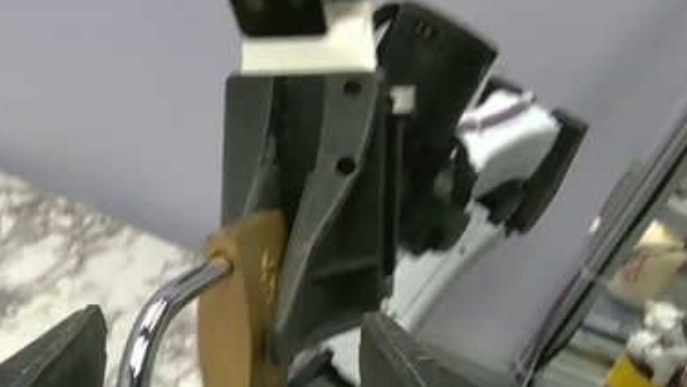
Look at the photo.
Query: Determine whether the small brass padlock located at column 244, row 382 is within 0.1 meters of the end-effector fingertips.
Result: yes
